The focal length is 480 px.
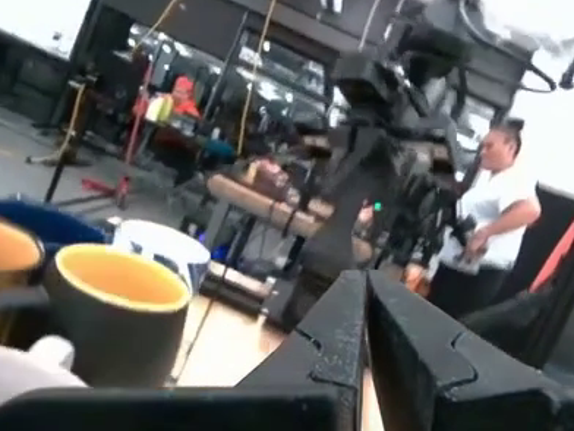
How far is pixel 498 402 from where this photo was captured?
44 millimetres

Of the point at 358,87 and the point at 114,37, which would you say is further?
the point at 114,37

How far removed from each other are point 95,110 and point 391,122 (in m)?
5.056

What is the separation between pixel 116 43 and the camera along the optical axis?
5.012 m

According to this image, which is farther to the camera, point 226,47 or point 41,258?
point 226,47

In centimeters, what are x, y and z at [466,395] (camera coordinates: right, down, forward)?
(2.1, 2.1, 5.4)

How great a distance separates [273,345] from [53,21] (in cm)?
535.3

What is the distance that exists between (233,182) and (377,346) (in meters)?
2.191

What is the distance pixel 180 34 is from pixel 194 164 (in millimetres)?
1368

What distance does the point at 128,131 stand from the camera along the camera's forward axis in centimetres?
504.1

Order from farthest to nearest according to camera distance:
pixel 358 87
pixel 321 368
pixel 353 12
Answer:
pixel 353 12 > pixel 358 87 > pixel 321 368

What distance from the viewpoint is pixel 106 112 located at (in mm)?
4988

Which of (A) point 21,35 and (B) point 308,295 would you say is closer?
(B) point 308,295

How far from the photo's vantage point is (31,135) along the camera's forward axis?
17.676ft

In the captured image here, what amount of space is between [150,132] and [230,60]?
3.652 feet

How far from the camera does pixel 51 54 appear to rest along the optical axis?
5.143 metres

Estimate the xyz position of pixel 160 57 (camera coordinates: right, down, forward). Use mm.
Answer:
(-1290, -1617, 4939)

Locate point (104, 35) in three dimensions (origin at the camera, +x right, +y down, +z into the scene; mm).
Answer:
(-1874, -1856, 4999)

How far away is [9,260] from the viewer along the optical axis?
0.360 metres

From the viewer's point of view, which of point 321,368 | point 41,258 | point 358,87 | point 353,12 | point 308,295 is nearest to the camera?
point 321,368

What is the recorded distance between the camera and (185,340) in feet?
1.989

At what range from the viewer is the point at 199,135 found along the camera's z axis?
4.723m
